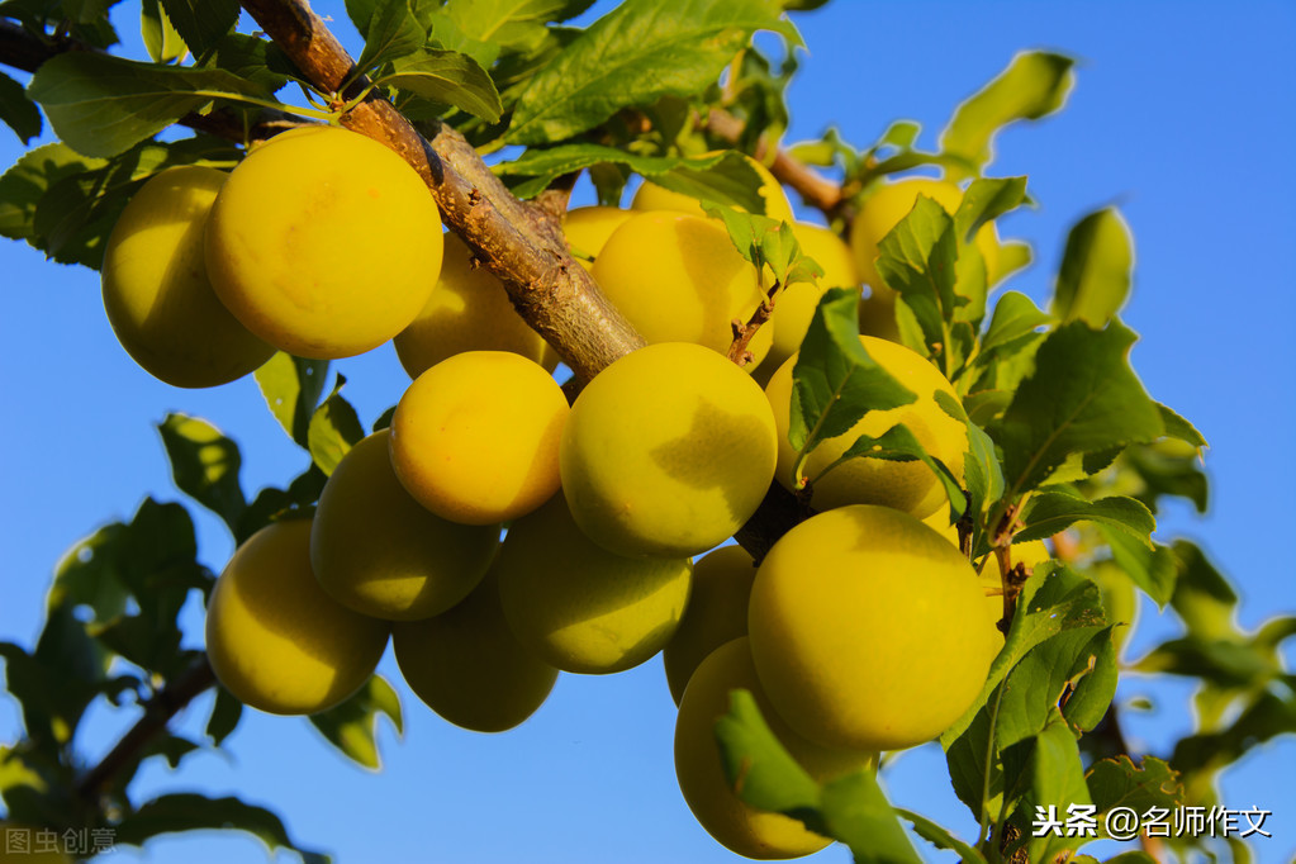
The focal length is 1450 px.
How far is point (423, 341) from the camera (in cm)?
31.7
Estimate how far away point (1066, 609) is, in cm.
27.6
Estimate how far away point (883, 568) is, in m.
0.245
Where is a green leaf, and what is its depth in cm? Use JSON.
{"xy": [123, 99], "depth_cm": 27.8}
